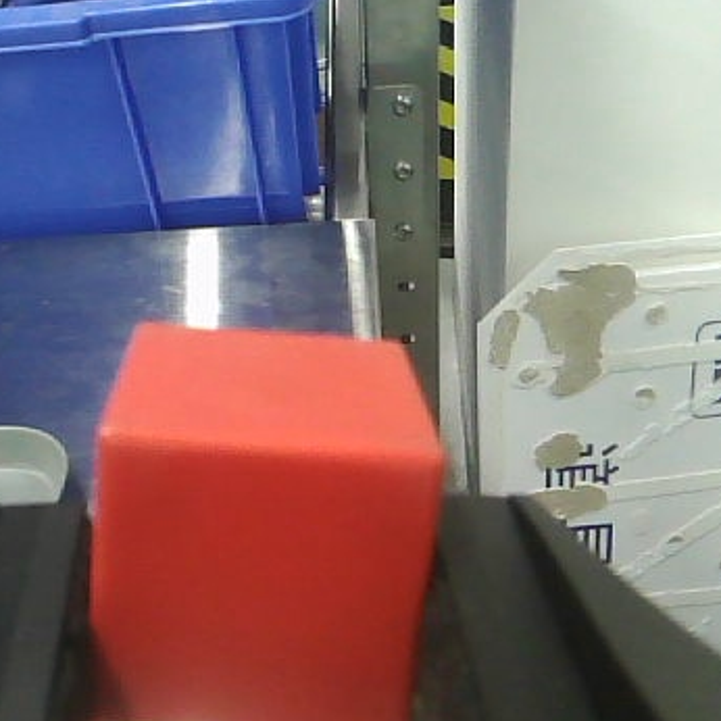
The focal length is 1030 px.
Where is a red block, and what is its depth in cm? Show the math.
Position in the image: (267, 507)
Endpoints: (97, 519), (431, 545)
Apparent span = √((431 − 97)² + (545 − 519)²) = 335 px
Actual span ≈ 3.2 cm
Distance from the camera = focal length × actual span ÷ apparent span = 1030 × 3.2 ÷ 335 = 9.8 cm
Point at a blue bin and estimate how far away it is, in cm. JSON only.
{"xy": [138, 94], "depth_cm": 56.7}
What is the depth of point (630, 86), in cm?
77.8
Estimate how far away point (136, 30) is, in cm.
53.1
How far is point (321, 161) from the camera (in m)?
0.686
